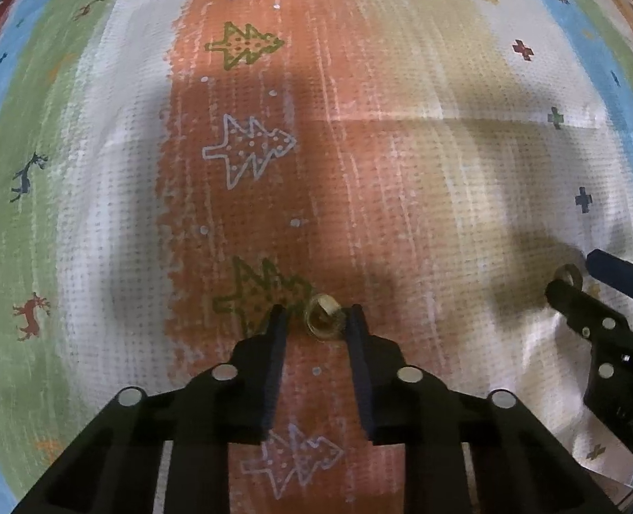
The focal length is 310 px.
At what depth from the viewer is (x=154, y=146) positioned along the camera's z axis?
0.128 m

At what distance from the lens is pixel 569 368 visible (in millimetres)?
124

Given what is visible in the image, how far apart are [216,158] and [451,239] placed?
11.1cm

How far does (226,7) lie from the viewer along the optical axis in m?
0.141

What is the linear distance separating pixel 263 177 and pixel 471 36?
0.544 ft

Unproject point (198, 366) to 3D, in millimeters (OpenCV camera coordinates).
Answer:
(-48, 45, 115)

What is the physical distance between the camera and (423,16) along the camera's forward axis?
14.9cm

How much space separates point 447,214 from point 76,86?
0.747 feet

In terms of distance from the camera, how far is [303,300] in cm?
12.4

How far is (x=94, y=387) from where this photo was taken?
11.1cm

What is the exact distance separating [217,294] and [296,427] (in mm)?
63

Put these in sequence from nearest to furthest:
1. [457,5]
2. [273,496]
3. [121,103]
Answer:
[273,496], [121,103], [457,5]

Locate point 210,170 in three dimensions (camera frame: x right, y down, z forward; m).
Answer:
(-0.047, -0.038, 0.129)

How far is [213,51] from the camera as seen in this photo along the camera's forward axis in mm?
136

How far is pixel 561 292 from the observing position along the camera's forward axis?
4.71 inches

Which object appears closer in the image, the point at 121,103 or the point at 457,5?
the point at 121,103

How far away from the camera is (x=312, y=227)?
0.422 feet

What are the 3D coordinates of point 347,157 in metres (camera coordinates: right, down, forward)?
(0.014, -0.044, 0.134)

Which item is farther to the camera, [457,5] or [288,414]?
[457,5]

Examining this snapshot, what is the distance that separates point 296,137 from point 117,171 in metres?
0.088

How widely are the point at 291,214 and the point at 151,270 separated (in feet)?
0.214

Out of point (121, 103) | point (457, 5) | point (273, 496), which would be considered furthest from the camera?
point (457, 5)
